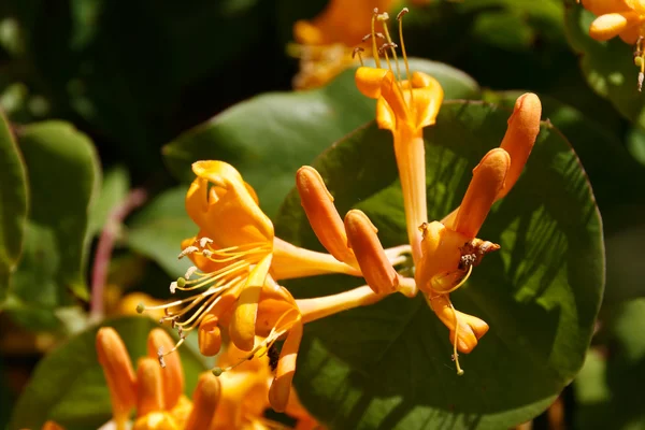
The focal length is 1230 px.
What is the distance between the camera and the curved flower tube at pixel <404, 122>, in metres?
approximately 0.19m
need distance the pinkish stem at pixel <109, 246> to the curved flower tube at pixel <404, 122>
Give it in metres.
approximately 0.10m
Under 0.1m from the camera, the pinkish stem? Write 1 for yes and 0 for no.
0
